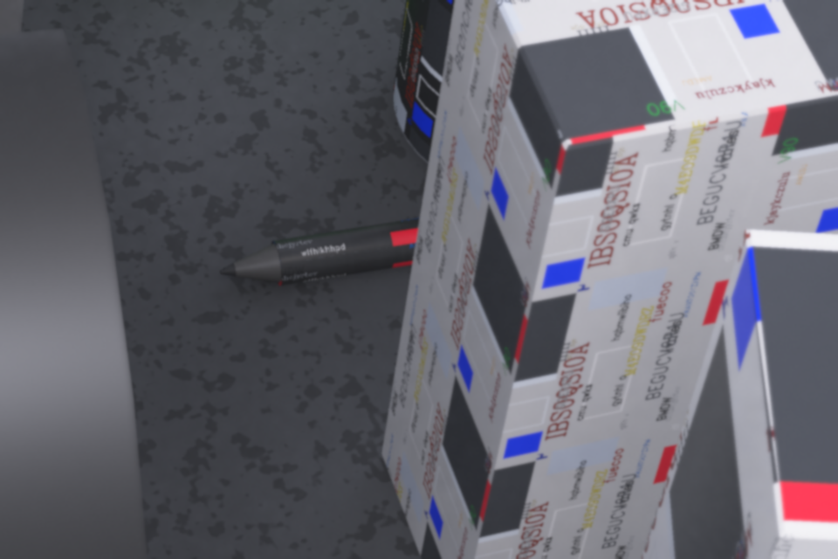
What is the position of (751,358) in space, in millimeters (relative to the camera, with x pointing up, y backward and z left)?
(-15, -491, -62)

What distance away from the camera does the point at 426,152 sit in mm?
768

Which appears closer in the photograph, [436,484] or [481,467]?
[481,467]

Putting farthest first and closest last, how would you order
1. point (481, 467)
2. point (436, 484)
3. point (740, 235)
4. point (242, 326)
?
point (242, 326) → point (436, 484) → point (481, 467) → point (740, 235)

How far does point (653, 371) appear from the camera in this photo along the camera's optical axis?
23.58 inches

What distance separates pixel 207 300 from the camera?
0.737 m

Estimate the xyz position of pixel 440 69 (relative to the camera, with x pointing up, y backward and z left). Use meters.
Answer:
(0.059, -0.740, -0.006)

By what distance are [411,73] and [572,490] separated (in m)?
0.173

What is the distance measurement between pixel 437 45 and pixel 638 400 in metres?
0.165

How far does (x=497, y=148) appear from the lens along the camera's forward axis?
56.3 cm

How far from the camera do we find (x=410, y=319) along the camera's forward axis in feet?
2.151

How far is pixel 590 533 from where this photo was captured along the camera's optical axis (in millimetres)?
650

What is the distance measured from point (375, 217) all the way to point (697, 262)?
0.207 metres

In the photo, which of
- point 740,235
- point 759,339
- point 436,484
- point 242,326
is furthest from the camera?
point 242,326

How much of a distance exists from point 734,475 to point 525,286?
81 mm

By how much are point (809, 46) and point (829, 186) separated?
0.034 m

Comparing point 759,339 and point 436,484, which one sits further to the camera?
point 436,484

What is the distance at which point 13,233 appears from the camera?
29.7cm

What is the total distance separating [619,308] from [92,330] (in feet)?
0.945

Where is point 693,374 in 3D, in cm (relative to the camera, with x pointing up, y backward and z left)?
(-2.2, -60.5, -6.4)

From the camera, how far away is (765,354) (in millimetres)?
484

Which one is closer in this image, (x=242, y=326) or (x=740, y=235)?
(x=740, y=235)

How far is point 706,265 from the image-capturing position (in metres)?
0.571
